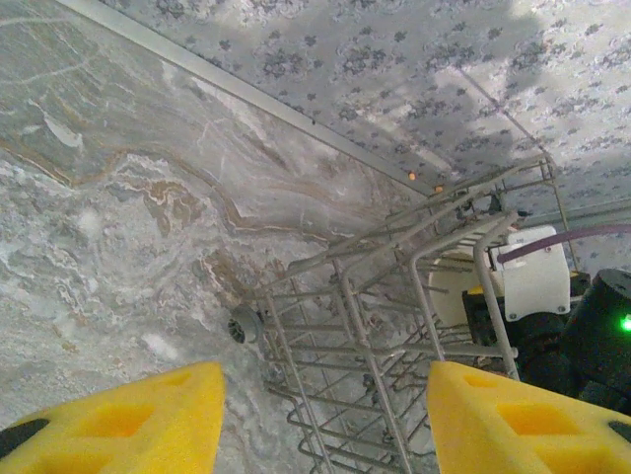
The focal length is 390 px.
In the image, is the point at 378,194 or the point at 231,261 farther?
the point at 378,194

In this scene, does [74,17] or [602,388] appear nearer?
[602,388]

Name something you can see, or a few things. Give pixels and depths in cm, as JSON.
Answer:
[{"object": "table", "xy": [119, 248], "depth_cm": 30.2}]

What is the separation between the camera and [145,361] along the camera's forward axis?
0.299m

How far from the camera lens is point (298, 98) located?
464 millimetres

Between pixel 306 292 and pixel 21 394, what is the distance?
0.236 m

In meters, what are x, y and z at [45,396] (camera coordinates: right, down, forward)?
(-0.182, 0.105, 0.254)

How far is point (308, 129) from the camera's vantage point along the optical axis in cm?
49.2

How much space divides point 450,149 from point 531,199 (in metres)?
0.272

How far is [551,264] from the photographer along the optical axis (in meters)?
0.325

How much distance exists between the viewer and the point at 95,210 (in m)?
0.294

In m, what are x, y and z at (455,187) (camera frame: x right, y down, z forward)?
(0.230, -0.085, 0.655)

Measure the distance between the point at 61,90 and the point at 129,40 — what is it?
8.5 centimetres

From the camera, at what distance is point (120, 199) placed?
1.012ft

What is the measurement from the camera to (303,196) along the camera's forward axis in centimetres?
44.5

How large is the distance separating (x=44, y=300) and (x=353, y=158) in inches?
15.59

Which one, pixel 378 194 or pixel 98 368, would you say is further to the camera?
pixel 378 194

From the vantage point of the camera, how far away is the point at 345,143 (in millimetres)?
539
